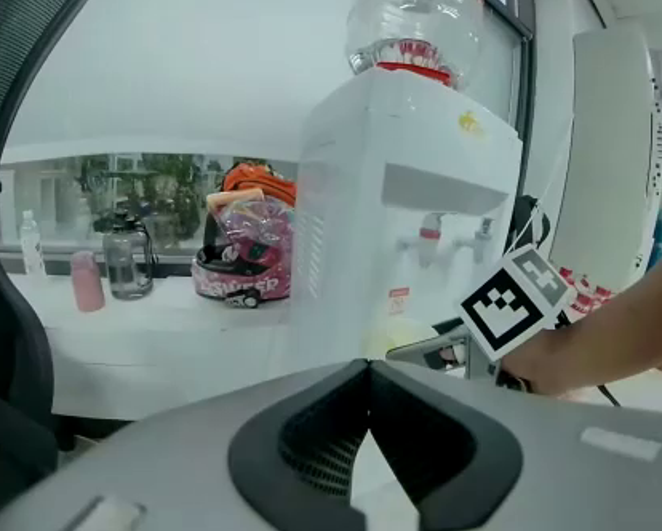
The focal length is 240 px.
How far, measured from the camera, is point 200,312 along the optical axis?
1.797 feet

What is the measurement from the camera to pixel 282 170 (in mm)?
786

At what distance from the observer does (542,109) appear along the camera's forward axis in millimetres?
871

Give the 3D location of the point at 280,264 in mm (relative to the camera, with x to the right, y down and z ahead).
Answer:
(-116, -1, 554)

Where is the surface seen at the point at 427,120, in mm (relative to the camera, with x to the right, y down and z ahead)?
(105, -162, 228)

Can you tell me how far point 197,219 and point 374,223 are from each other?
741 millimetres

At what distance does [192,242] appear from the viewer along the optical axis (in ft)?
2.609

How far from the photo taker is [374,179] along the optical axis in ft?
0.756

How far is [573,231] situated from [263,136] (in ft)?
4.713

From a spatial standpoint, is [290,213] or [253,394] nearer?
[253,394]

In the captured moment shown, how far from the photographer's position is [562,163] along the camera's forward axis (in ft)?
2.735

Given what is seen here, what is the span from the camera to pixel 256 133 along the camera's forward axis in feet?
2.355

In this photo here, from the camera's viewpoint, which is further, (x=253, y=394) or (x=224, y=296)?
(x=224, y=296)

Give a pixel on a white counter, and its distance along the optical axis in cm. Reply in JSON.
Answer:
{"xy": [154, 323], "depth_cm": 48.9}

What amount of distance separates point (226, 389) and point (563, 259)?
1.444 metres

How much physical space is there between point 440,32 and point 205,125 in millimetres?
703

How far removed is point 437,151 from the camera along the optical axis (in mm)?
245

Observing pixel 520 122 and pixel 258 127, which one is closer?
pixel 258 127

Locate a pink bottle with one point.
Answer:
[88, 279]

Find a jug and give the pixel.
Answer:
(123, 261)
